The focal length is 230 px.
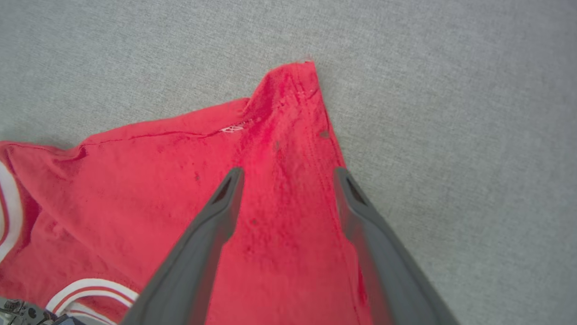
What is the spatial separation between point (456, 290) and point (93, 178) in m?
0.312

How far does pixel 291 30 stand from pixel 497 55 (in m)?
0.165

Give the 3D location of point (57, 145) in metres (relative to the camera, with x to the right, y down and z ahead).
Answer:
(-0.212, -0.016, 0.196)

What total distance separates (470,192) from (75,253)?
0.339 meters

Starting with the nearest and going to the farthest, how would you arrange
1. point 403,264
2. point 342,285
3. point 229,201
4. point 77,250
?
point 403,264, point 229,201, point 342,285, point 77,250

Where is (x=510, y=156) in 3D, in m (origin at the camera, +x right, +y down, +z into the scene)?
(0.172, -0.005, 0.169)

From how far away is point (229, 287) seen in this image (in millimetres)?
176

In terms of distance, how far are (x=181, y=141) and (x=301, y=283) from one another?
0.481 feet

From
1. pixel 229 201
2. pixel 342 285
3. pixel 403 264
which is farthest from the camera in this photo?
pixel 342 285

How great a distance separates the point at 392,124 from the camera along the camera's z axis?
0.174 meters

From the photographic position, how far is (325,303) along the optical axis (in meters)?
0.169

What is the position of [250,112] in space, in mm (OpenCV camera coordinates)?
(-30, -39, 173)

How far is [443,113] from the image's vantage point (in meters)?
0.172

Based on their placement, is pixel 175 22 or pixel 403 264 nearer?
pixel 403 264

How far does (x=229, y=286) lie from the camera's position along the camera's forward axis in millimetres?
176

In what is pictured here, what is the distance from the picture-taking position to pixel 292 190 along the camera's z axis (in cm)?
17.4

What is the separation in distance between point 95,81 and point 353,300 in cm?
28.1

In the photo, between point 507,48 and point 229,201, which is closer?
point 229,201

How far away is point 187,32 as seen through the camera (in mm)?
186

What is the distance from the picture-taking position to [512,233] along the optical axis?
16.9cm

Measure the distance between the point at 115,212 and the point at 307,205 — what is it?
16.0 cm

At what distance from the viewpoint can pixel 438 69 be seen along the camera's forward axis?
17.4 cm

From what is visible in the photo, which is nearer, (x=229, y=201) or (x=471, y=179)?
(x=229, y=201)
